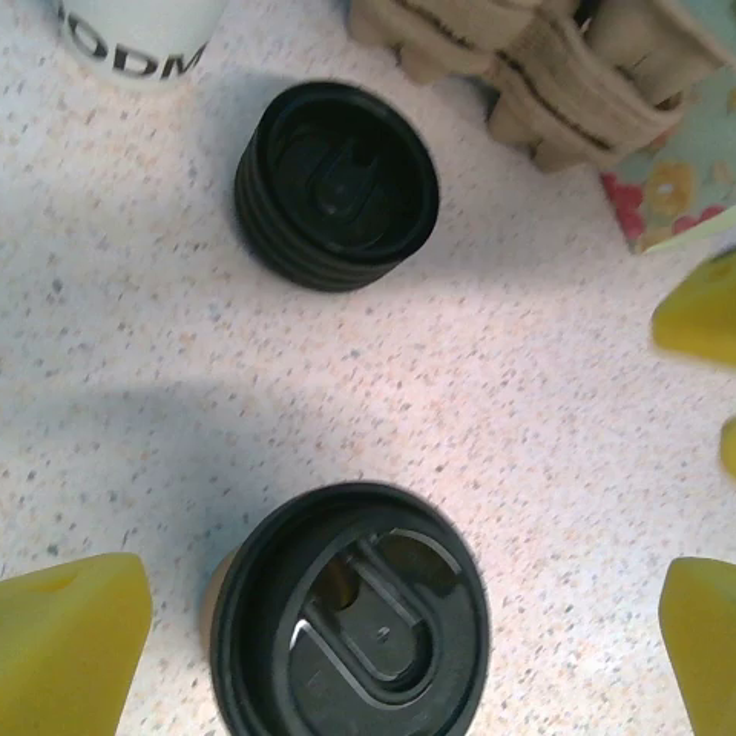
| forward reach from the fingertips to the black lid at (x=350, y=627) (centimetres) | 4.6 |
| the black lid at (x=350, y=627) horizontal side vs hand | left |
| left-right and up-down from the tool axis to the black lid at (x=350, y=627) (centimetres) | left 1.5 and down 6.6 |
